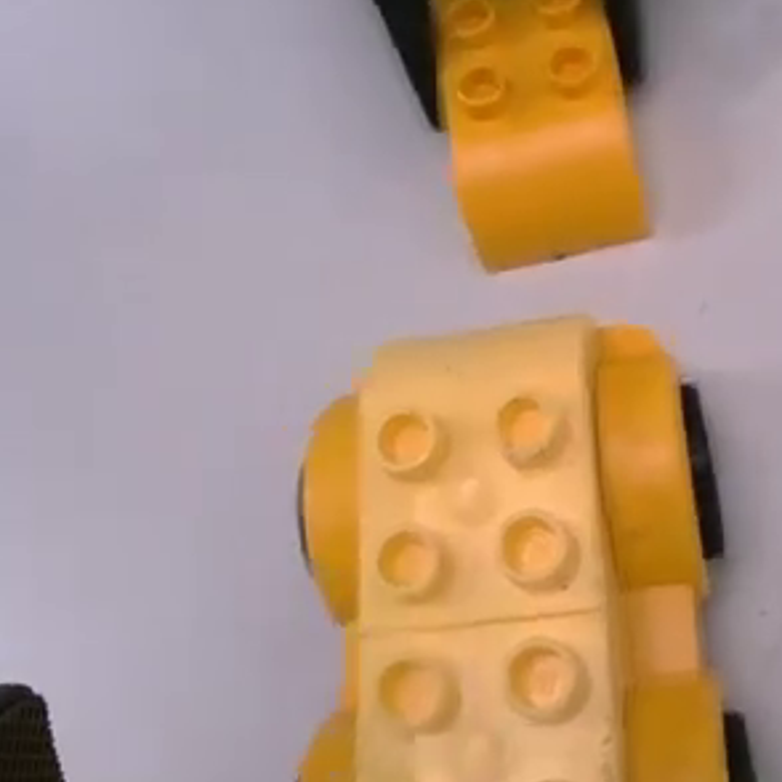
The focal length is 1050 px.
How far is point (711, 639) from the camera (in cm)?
16.0
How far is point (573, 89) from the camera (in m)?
0.179
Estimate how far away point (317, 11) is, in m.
0.233
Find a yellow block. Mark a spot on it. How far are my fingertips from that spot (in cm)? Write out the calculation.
Where the fingertips would meet: at (553, 740), depth ~ 9.5 cm
Yellow block: at (527, 67), depth ~ 18.6 cm
Forward = object depth - fingertip depth = 18.6 - 9.5 = 9.1 cm
Right of the fingertips ~ -0.4 cm
Down from the fingertips ~ -8.7 cm
Distance = sqrt(forward**2 + right**2 + down**2) = sqrt(9.1**2 + (-0.4)**2 + (-8.7)**2) = 12.6 cm
